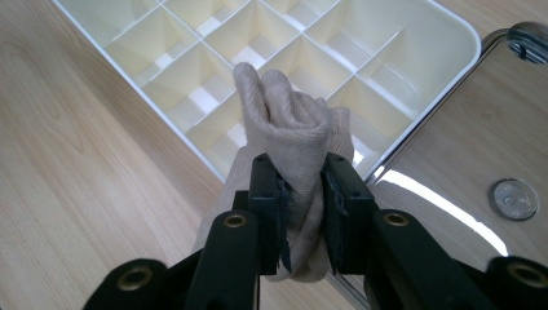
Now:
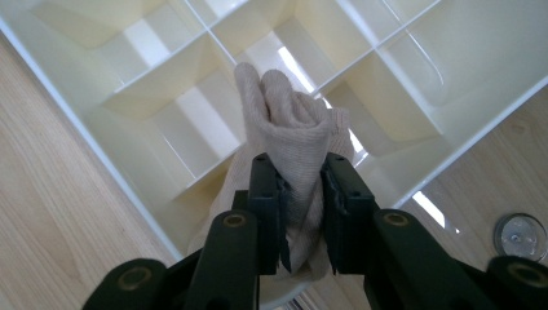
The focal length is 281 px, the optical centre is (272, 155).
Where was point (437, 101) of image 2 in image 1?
[415, 105]
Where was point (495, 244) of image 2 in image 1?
[493, 207]
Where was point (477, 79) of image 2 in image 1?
[436, 83]
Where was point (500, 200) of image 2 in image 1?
[487, 172]
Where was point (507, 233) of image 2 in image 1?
[500, 196]
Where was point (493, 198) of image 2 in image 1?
[480, 171]
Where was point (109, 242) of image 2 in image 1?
[188, 239]
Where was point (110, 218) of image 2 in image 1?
[188, 222]
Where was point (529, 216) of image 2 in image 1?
[515, 180]
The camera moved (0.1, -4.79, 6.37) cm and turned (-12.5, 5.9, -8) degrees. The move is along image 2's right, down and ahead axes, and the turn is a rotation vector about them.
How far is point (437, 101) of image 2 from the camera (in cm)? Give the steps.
In image 1: (415, 105)
Lens distortion: small
With the camera's turn undone = (415, 105) rotated by (12.5, -5.9, 8) degrees = (397, 62)
Parallax in x = 397 - 437 = -40 px
Pixels from centre = 397 - 272 = 125 px
Depth = (focal length * move right - pixels from centre * move ahead) / parallax = (281 * 0.1 - 125 * 6.37) / (-40) = (28.1 - 796.25) / (-40) = -768.15 / (-40) = 19.2 cm
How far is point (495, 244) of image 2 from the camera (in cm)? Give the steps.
In image 1: (493, 207)
Lens distortion: small
With the camera's turn undone = (493, 207) rotated by (12.5, -5.9, 8) degrees = (441, 169)
Parallax in y = 169 - 244 = -75 px
Pixels from centre = 169 - 155 = 14 px
Depth = (focal length * move down - pixels from centre * move ahead) / parallax = (281 * (-4.79) - 14 * 6.37) / (-75) = (-1345.99 - 89.18) / (-75) = -1435.17 / (-75) = 19.1 cm
